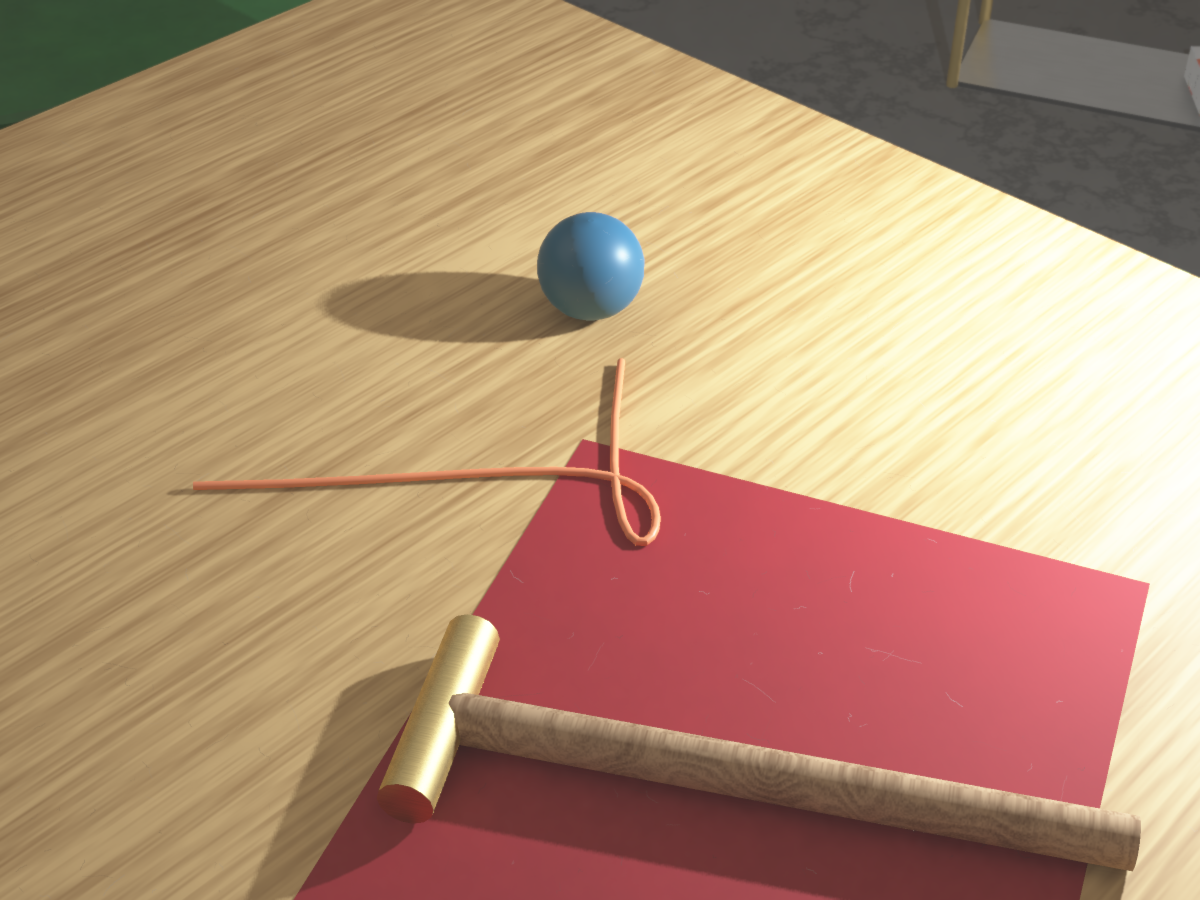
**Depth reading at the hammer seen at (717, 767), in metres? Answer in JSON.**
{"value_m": 0.818}

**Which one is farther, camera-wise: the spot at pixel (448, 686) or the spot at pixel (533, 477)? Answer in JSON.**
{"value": "spot at pixel (533, 477)"}

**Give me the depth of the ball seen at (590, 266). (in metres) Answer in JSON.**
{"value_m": 1.077}

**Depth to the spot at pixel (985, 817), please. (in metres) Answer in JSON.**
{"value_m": 0.798}

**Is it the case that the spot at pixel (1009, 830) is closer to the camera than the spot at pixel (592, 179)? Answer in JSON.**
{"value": true}

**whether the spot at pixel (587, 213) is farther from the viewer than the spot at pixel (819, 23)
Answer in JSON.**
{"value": false}

